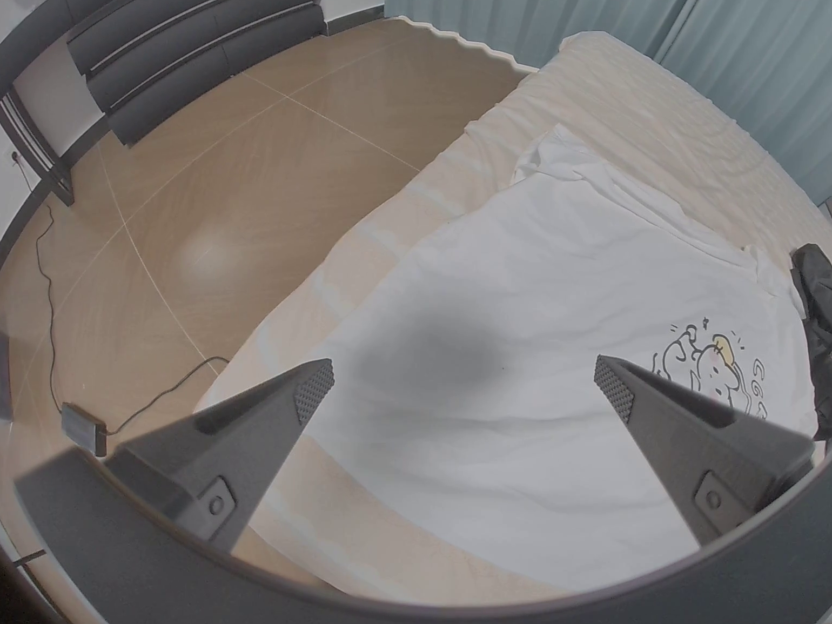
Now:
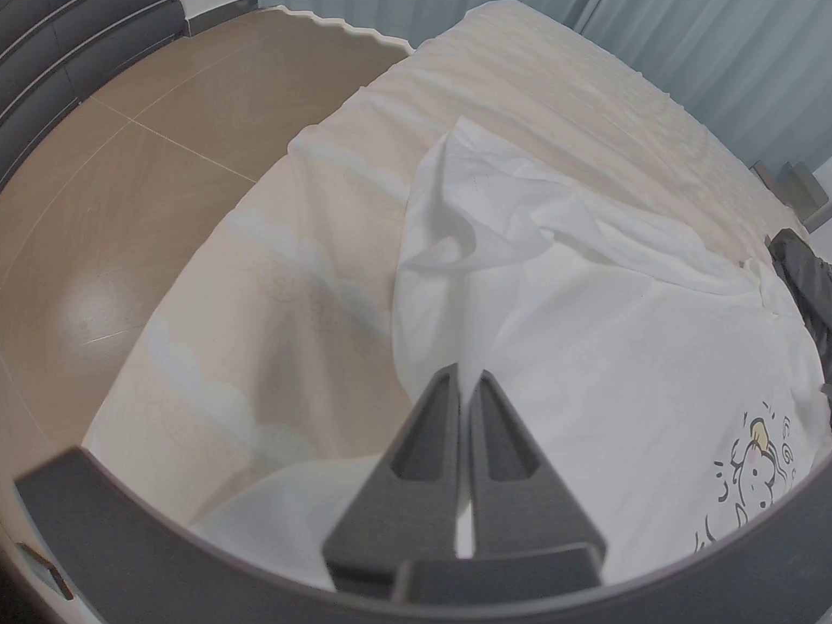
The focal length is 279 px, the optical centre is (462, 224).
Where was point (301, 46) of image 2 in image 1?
[423, 54]
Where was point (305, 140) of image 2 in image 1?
[475, 127]
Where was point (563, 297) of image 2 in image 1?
[586, 205]
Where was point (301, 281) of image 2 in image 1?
[484, 177]
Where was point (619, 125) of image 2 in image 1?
[659, 140]
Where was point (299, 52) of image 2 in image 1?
[422, 59]
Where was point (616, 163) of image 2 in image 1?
[644, 162]
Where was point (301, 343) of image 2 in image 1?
[484, 193]
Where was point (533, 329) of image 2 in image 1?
[570, 210]
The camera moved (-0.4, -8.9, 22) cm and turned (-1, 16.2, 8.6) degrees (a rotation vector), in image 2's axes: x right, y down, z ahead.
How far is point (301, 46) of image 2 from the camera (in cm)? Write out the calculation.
Same point in image 1: (423, 54)
Lens distortion: too large to triangulate
Depth ≈ 97.8 cm
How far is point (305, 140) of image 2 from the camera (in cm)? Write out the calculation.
Same point in image 1: (475, 127)
Lens distortion: too large to triangulate
Depth ≈ 18.6 cm
